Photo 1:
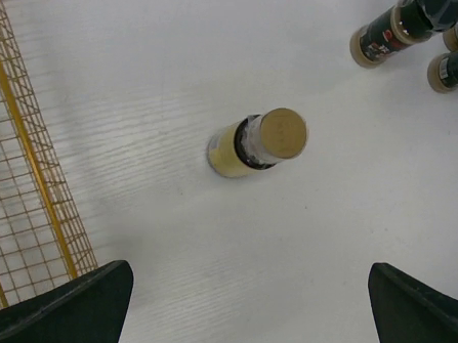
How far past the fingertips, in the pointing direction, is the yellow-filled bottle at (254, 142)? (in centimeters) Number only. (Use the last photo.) 9.7
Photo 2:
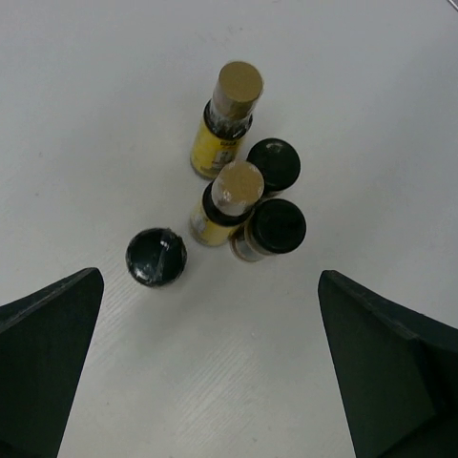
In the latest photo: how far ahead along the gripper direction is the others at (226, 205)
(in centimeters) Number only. 7.3
